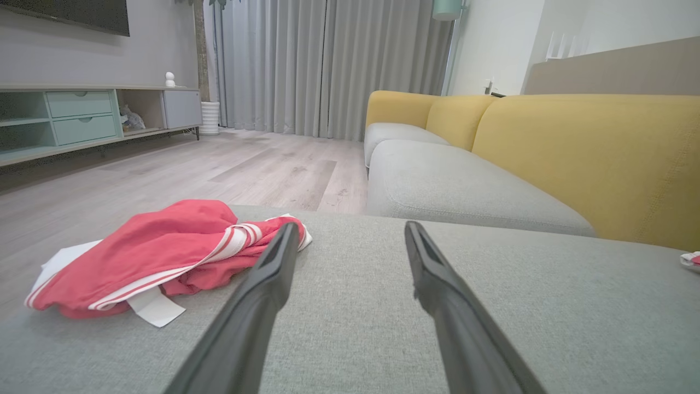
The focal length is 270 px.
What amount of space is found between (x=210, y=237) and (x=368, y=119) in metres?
2.92

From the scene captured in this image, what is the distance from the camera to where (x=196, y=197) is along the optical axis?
4.690ft

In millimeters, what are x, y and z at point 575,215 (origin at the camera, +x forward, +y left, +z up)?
(697, -602, -19)

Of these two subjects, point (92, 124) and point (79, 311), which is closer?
point (79, 311)

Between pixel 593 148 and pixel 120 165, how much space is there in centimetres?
254.1

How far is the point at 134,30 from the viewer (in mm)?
2211

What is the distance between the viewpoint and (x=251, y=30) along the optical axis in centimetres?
337.4

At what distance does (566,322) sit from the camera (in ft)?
0.84

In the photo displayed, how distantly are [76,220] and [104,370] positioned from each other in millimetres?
1335

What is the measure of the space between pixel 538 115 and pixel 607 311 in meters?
1.06

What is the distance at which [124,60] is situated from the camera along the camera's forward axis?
2165 mm

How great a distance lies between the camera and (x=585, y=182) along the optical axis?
2.587 feet

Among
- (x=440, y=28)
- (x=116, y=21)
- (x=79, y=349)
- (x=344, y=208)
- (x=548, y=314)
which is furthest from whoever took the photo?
(x=440, y=28)

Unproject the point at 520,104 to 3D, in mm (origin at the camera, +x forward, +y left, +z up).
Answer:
(1242, -806, 494)

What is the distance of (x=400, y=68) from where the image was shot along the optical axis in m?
3.48

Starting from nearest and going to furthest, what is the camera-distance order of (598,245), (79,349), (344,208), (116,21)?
(79,349)
(598,245)
(344,208)
(116,21)

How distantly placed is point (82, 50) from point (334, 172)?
6.643 ft

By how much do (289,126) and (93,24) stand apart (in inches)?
88.27

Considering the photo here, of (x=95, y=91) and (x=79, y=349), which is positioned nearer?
(x=79, y=349)

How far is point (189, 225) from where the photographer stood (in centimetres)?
29.1

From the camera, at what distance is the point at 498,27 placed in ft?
6.90

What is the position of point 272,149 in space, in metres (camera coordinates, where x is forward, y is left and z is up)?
(2.723, 0.794, 0.612)

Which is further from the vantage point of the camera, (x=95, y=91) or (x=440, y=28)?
(x=440, y=28)
